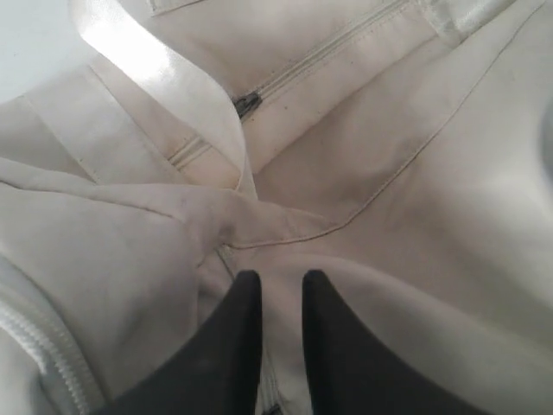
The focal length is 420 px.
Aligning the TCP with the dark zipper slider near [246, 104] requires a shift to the left.
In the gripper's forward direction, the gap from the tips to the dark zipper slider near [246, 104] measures 0.157 metres.
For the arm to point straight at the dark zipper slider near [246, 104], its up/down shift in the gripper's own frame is 0.030 metres up.
